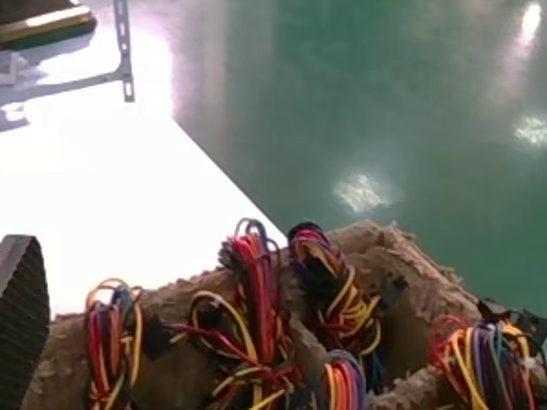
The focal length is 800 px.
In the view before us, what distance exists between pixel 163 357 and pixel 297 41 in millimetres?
2153

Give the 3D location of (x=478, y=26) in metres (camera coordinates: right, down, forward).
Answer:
(0.655, -0.572, 2.581)

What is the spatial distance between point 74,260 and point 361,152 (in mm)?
1291

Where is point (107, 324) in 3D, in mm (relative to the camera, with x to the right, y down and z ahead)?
(-80, 57, 378)

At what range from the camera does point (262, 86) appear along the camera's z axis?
7.476 feet

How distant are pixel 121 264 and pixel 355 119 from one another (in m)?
1.42

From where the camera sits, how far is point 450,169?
6.428 ft

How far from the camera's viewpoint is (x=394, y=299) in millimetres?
432

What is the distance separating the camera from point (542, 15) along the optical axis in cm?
264.8

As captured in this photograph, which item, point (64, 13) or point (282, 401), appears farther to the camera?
point (64, 13)

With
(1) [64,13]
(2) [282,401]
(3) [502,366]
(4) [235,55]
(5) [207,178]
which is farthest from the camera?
(4) [235,55]

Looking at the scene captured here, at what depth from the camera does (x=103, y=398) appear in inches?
15.16

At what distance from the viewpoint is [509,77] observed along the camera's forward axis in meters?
2.32

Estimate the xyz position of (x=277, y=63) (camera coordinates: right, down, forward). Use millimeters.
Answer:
(9, -423, 2396)

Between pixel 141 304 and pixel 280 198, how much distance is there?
1.45 metres

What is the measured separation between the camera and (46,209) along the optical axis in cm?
88.4

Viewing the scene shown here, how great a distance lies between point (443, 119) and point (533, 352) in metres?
1.81

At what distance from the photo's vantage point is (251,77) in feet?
7.65

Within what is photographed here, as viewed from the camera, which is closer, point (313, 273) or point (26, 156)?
point (313, 273)

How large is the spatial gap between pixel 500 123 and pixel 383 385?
5.752ft

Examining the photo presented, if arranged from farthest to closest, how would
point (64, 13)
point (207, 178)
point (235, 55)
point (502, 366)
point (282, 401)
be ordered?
point (235, 55)
point (64, 13)
point (207, 178)
point (282, 401)
point (502, 366)

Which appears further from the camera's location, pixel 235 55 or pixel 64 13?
pixel 235 55

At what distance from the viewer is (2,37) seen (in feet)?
5.69
